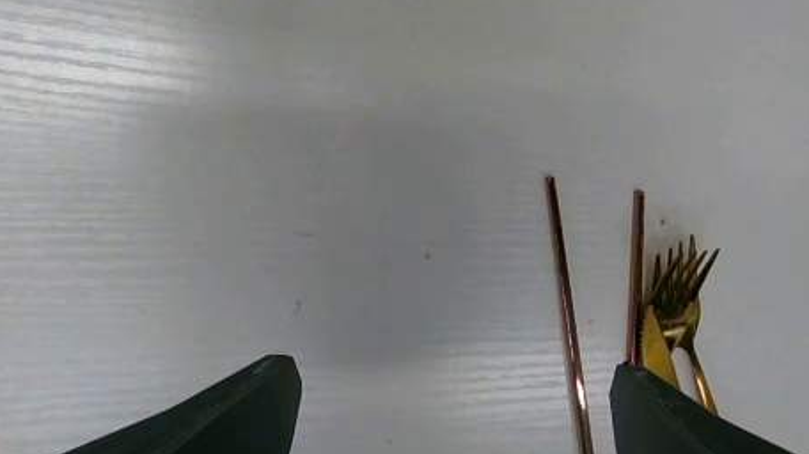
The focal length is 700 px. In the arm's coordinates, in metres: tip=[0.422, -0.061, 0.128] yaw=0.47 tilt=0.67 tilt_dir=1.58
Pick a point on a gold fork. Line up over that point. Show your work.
Gold fork: pixel (676, 307)
Spot straight below the gripper: (357, 255)
Error right in the picture ≈ 0.134 m
Error up in the picture ≈ -0.031 m
Picture right, in the arm's axes = (cos(yaw), sin(yaw)) = (cos(0.47), sin(0.47)) = (0.892, 0.453)
Picture up, in the arm's axes = (-sin(yaw), cos(yaw)) = (-0.453, 0.892)
Move = error right · picture right + error up · picture up = 0.134 · (0.892, 0.453) + (-0.031) · (-0.453, 0.892) = (0.134, 0.033) m
New position = tip + move = (0.422, -0.061) + (0.134, 0.033) = (0.556, -0.028) m
Length of the move = √(0.134² + 0.033²) = 0.138 m
Lined up to begin with (within 0.02 m)? 0.138 ≥ 0.02, so no
